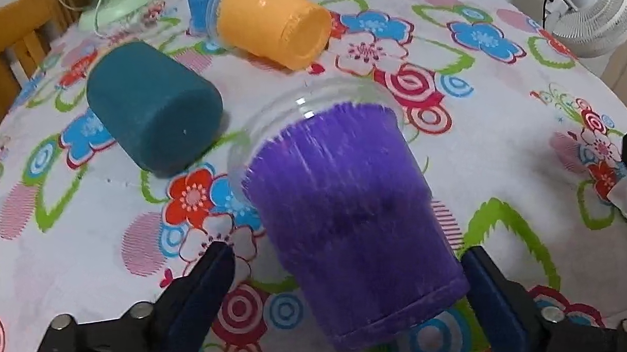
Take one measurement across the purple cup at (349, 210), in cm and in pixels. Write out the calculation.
Actual span ≈ 5.5 cm
Endpoints: (275, 250), (421, 173)
Apparent span = √((421 − 275)² + (250 − 173)²) = 165 px
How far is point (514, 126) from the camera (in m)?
0.200
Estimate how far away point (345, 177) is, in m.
0.092
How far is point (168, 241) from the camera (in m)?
0.144
